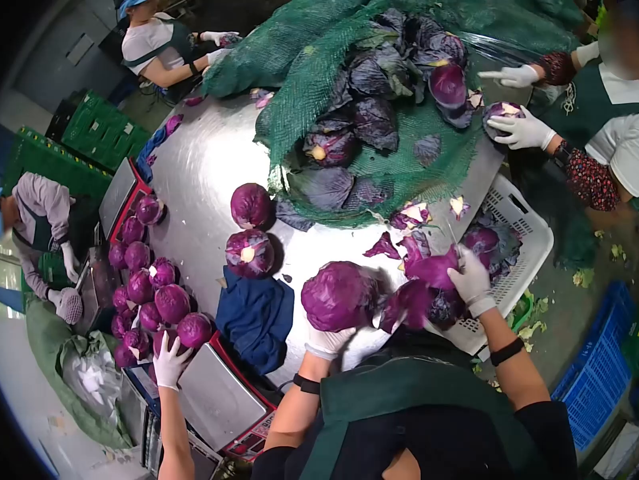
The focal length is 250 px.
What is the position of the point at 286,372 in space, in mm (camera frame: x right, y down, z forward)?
(-89, 327, 545)

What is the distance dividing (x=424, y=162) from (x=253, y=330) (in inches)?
23.55

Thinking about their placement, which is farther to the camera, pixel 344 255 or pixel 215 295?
pixel 215 295

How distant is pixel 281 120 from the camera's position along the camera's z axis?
0.489 metres

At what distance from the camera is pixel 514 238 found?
695 mm

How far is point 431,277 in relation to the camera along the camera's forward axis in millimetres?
505

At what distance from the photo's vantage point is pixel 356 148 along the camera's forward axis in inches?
23.65

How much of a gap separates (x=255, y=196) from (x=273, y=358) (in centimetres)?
38.3

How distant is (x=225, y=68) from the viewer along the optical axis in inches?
27.48

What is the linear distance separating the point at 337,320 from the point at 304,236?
27.3 cm

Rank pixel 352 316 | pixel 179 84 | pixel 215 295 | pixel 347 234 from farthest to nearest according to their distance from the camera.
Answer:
1. pixel 179 84
2. pixel 215 295
3. pixel 347 234
4. pixel 352 316

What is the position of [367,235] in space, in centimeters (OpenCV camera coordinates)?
(11.2, -1.1, 56.6)

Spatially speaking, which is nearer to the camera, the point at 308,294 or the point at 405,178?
the point at 308,294

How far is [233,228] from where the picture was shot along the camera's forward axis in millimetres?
665

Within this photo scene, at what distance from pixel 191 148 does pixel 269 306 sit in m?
0.659

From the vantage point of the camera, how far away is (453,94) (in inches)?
20.26

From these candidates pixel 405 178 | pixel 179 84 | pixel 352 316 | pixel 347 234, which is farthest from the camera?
pixel 179 84

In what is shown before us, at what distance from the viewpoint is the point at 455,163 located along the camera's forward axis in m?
0.537

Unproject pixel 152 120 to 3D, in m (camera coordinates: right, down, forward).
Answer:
(-1.795, -1.223, 1.908)

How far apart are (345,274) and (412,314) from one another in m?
0.223

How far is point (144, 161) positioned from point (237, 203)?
0.733m

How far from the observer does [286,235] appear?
62.0 centimetres
